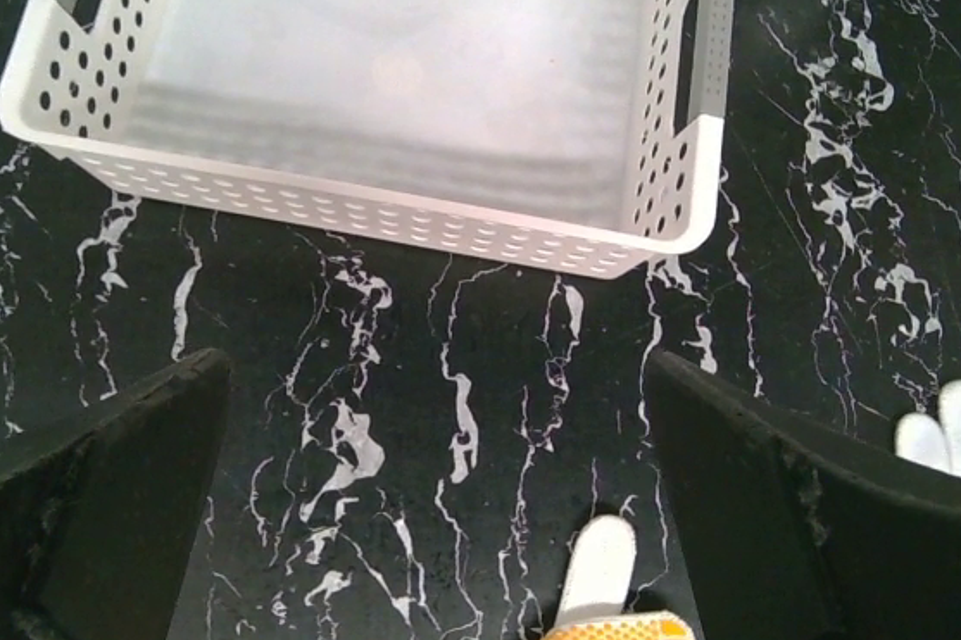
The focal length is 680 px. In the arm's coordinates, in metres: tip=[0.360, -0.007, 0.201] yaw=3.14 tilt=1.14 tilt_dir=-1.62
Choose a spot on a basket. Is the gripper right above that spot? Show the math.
Basket: pixel (430, 56)
Spot straight below the gripper: (406, 423)
Error right in the picture: about 0.010 m
Error up in the picture: about 0.199 m
Picture right, in the arm's axes = (cos(yaw), sin(yaw)) = (cos(3.14), sin(3.14)) = (-1.000, 0.002)
Picture up, in the arm's axes = (-sin(yaw), cos(yaw)) = (-0.002, -1.000)
Move = error right * picture right + error up * picture up = 0.010 * (-1.000, 0.002) + 0.199 * (-0.002, -1.000) = (-0.010, -0.199) m
New position = tip + move = (0.360, -0.007) + (-0.010, -0.199) = (0.350, -0.206) m
Distance to move = sqrt((-0.010)^2 + (-0.199)^2) = 0.199 m
Lined up (within 0.02 m)? 0.199 >= 0.02, so no
